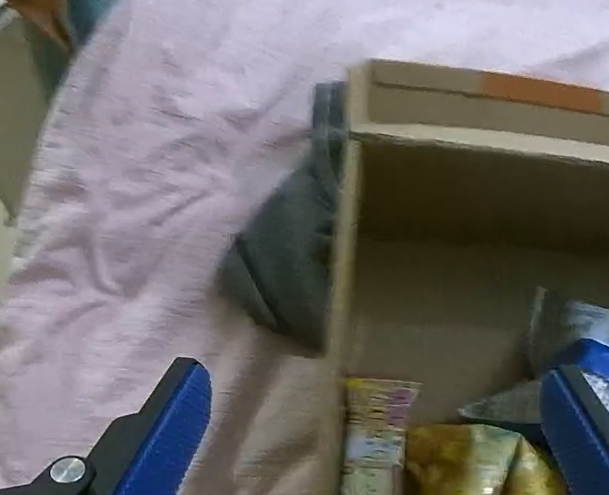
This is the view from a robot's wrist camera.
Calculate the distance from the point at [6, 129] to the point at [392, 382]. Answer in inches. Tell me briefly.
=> ~29.7 in
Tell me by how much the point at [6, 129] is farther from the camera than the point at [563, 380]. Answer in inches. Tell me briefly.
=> Something like 24.2 in.
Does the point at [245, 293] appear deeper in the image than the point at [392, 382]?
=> Yes
